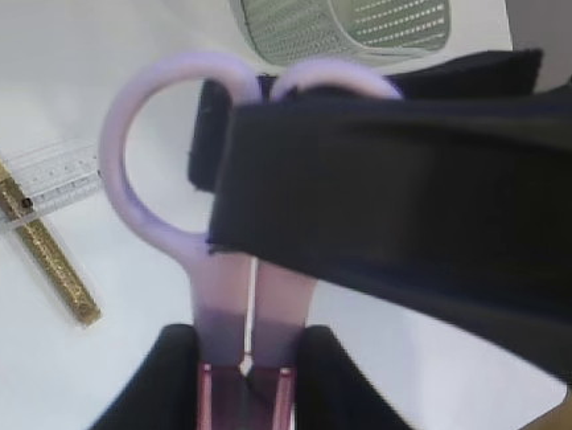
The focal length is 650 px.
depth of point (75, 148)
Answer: Looking through the camera, point (75, 148) is about 0.384 meters away.
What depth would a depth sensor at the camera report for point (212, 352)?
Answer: The estimated depth of point (212, 352) from the camera is 0.113 meters.
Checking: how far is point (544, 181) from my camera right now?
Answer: The camera is separated from point (544, 181) by 0.085 meters.
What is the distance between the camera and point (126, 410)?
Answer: Point (126, 410) lies at roughly 0.087 meters from the camera.
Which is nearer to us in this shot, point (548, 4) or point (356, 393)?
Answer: Of point (548, 4) and point (356, 393), the camera is closer to point (356, 393).
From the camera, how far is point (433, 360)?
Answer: Point (433, 360) is at a depth of 0.597 meters.
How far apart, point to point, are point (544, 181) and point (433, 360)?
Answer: The distance from point (544, 181) to point (433, 360) is 0.538 meters.
